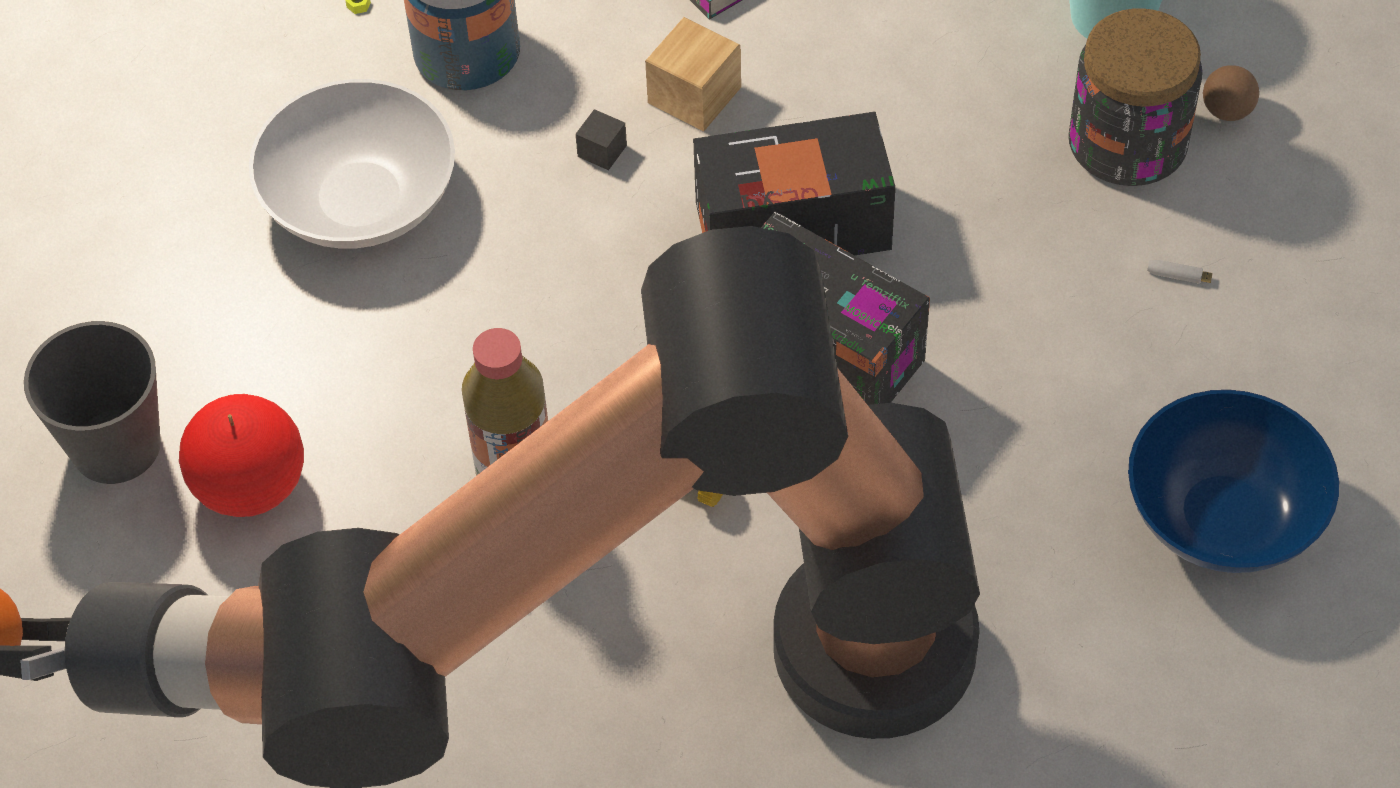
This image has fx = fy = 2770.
the bowl at (1233, 480) z distance from camera = 1.8 m
camera-to-box at (801, 180) distance = 1.9 m
the plug camera depth = 1.9 m
